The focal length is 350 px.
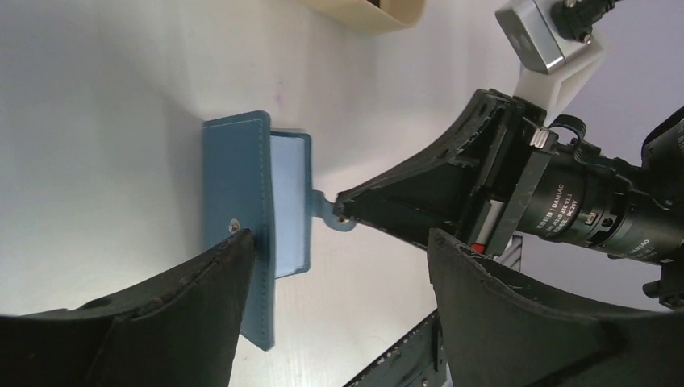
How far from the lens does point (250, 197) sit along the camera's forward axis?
15.3cm

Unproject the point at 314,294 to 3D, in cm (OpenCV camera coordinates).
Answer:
(-2.4, 8.2, 28.3)

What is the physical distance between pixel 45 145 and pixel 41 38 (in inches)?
1.77

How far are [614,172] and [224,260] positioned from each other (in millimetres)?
212

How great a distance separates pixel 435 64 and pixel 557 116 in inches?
9.62

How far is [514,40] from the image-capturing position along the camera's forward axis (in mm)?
189

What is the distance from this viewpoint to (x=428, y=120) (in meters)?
0.40

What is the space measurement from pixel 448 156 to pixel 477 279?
0.397 feet

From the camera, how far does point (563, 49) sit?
0.568ft

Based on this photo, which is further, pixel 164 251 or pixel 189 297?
pixel 164 251

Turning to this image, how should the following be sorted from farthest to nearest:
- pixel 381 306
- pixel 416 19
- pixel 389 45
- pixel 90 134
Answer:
pixel 381 306
pixel 389 45
pixel 416 19
pixel 90 134

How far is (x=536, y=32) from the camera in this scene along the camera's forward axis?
17.2 cm

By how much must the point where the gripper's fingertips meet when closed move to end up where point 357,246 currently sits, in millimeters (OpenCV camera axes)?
(15, 30, 172)

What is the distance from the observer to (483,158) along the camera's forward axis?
19.6 cm

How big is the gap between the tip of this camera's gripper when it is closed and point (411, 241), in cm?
9.3

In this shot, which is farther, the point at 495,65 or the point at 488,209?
the point at 495,65

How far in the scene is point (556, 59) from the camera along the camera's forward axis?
174 mm

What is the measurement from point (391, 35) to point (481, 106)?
0.17 metres

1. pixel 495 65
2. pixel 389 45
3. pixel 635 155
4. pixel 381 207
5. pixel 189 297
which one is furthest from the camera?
pixel 635 155

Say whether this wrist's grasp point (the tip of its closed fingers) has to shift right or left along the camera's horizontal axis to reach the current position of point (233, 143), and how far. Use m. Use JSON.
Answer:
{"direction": "left", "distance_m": 0.050}

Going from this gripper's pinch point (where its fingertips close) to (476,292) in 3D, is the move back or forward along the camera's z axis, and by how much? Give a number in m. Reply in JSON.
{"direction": "back", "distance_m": 0.054}

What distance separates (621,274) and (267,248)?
2.462 ft

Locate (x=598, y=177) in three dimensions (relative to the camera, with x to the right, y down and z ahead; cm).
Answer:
(14.3, -1.0, 19.3)

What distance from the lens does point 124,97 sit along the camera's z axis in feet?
0.56

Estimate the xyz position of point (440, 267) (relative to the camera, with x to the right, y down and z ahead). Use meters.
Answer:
(0.036, 0.027, 0.130)

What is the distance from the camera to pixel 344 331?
12.50 inches

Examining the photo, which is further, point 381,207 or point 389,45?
point 389,45
